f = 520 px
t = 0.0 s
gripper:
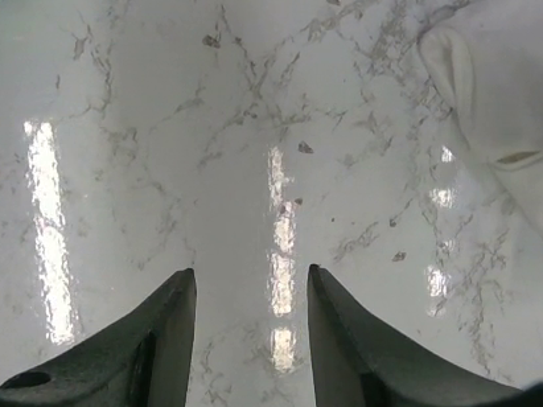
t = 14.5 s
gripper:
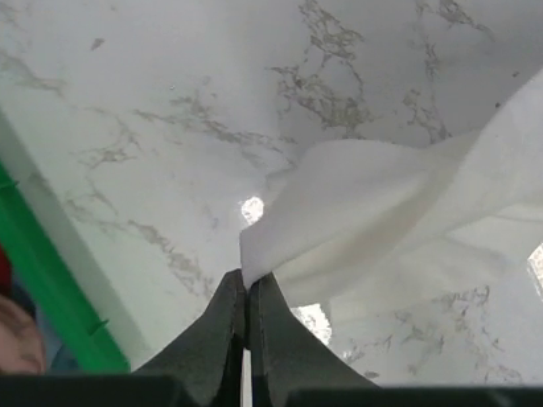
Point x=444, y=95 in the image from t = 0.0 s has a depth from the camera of 0.35 m.
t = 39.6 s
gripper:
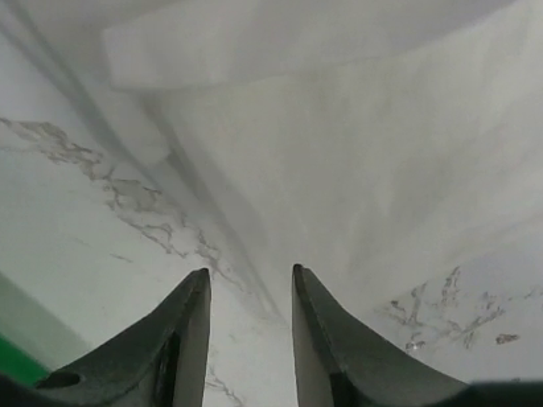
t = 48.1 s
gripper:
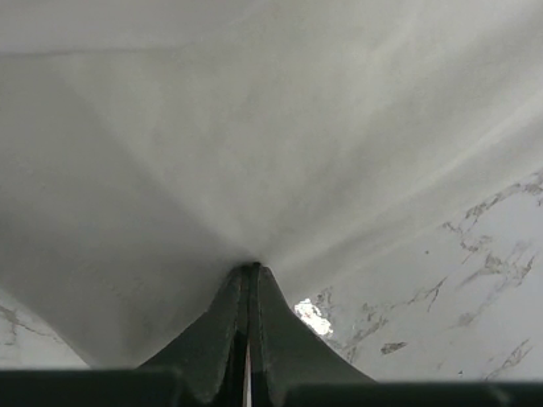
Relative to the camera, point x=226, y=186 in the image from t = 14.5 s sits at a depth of 0.38 m.
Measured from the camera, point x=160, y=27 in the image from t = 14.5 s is 0.36 m away.
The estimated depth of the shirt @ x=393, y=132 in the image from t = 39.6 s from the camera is 0.16 m.
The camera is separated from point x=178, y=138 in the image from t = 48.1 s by 0.12 m.
